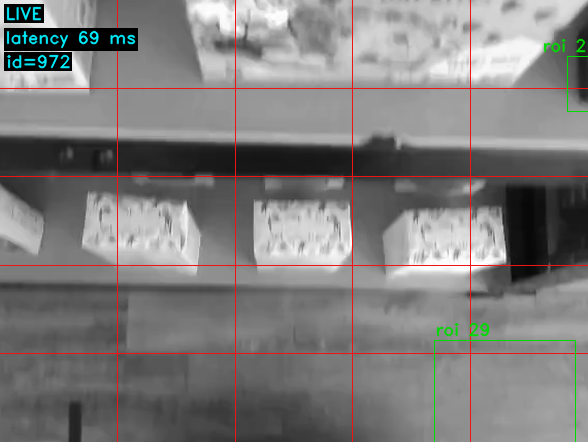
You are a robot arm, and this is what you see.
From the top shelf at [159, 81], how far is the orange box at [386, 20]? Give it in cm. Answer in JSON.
{"result_cm": 12.1}
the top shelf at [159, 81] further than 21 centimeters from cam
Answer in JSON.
{"result": true}
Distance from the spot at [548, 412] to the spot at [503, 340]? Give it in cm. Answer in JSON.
{"result_cm": 12.8}
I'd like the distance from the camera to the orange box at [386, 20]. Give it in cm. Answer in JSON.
{"result_cm": 24.5}
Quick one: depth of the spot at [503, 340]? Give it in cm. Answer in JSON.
{"result_cm": 100.5}
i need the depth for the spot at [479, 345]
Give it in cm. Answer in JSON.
{"result_cm": 100.3}
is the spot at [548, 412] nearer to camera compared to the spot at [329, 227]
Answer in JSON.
{"result": false}
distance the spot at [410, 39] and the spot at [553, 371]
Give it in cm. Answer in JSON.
{"result_cm": 88.2}
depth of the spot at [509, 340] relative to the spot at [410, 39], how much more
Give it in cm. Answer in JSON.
{"result_cm": 74.5}
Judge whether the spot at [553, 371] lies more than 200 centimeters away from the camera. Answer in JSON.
{"result": false}
